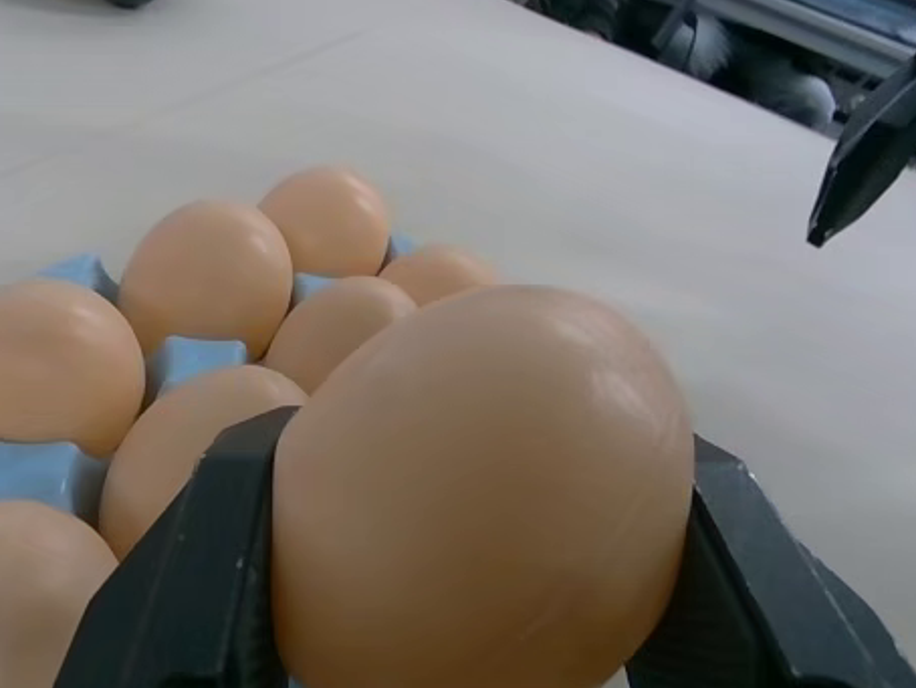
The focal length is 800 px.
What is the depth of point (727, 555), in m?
0.068
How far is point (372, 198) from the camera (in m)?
0.219
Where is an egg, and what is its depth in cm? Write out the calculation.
Pixel: (483, 481)
Opposite edges: (273, 521), (684, 521)
Size in the image = 684 - 273 = 411 px
True size ~ 3.7 cm
Depth = focal length * true size / size in the image = 800 * 3.7 / 411 = 7.2 cm
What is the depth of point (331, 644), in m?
0.070
